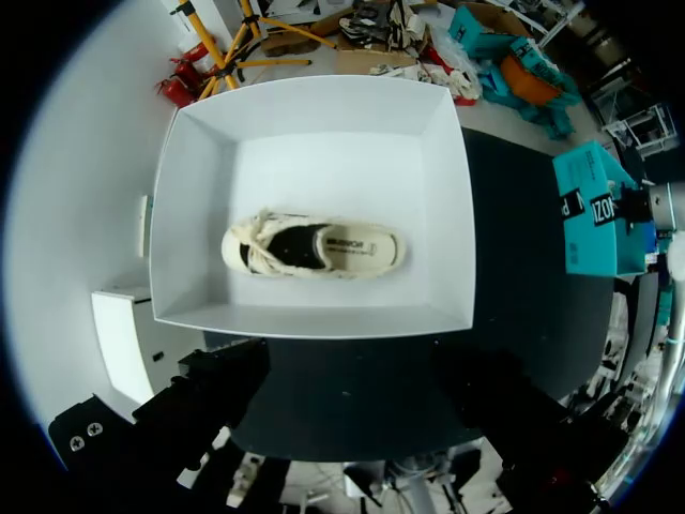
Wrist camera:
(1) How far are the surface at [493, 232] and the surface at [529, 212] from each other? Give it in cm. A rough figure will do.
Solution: Approx. 12 centimeters.
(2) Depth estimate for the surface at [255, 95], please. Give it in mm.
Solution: Approx. 225 millimeters.
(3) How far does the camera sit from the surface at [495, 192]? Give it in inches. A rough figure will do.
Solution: Approx. 14 inches.
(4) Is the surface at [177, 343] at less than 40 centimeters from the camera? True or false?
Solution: False.
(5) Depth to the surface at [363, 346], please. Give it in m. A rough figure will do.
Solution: Approx. 0.35 meters.
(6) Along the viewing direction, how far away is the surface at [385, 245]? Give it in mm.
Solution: Approx. 308 millimeters.
